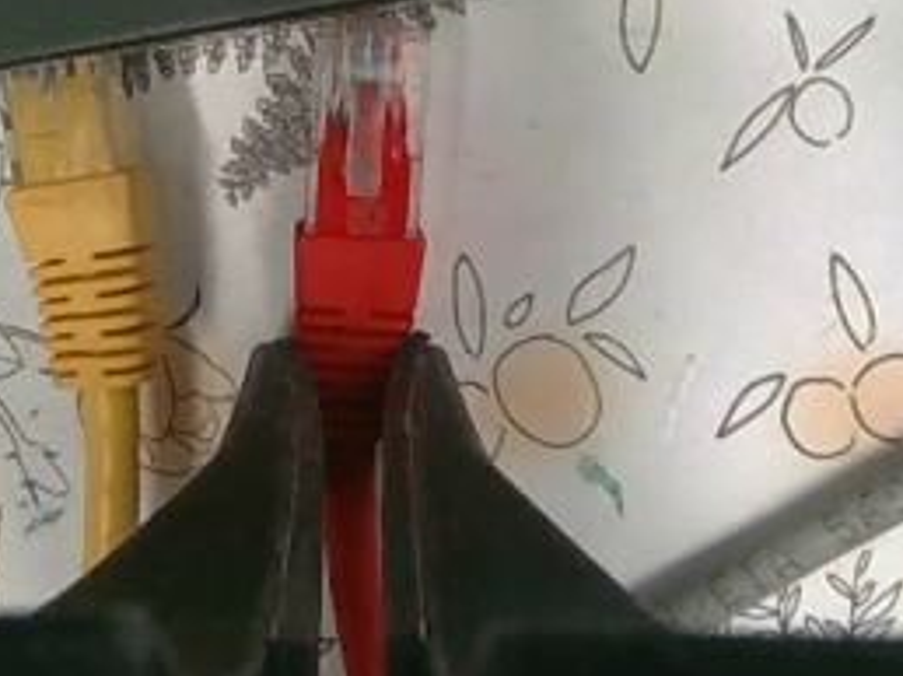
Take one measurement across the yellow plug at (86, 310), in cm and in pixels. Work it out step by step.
Physical size ≈ 1.2 cm
Edge pixels: (43, 320), (156, 296)
Apparent size = √((156 - 43)² + (320 - 296)²) = 116 px
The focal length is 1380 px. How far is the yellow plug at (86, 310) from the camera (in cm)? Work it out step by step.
Distance from the camera = focal length × physical size / apparent size = 1380 × 1.2 / 116 = 14.3 cm
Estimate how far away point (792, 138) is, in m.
0.144
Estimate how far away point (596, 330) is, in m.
0.149
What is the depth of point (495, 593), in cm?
8.2
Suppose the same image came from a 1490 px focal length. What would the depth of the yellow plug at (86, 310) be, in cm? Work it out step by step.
Distance from the camera = focal length × physical size / apparent size = 1490 × 1.2 / 116 = 15.4 cm
